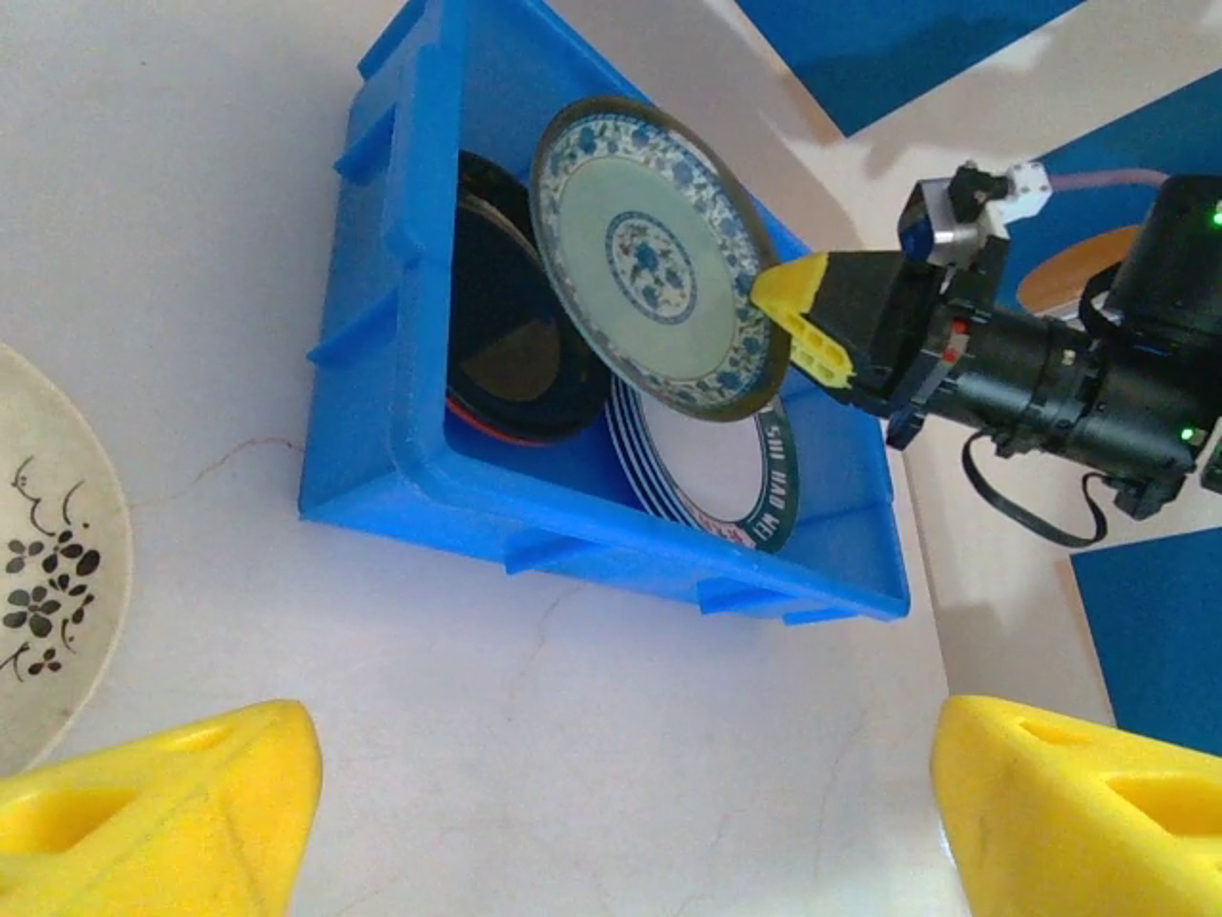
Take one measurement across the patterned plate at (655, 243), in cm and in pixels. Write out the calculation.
Real span ≈ 14.8 cm
Opposite edges: (581, 102), (739, 418)
Span in pixels = √((739 - 581)² + (418 - 102)²) = 353 px
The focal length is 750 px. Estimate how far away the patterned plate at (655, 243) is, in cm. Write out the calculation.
Depth = focal length × real span / span in pixels = 750 × 14.8 / 353 = 31.4 cm
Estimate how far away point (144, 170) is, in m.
0.273
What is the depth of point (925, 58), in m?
0.494
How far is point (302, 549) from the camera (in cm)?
27.8
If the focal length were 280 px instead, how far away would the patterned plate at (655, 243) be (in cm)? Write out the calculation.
Depth = focal length × real span / span in pixels = 280 × 14.8 / 353 = 11.7 cm
